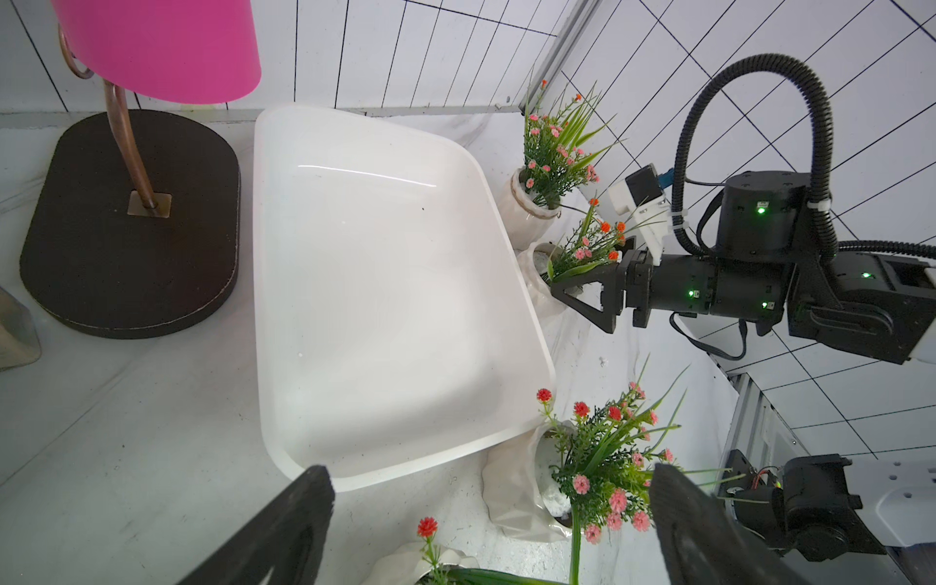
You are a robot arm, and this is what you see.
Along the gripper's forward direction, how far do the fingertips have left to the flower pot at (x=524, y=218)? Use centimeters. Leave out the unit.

38.8

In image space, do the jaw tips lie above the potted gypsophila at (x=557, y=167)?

no

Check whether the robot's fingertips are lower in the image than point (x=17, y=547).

no

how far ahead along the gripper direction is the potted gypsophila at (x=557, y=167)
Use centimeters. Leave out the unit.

39.9

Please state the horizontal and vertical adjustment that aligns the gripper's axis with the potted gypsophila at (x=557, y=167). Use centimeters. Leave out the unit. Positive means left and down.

-10.1, -3.0

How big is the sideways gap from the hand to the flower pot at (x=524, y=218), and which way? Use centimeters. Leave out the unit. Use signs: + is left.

-6.0

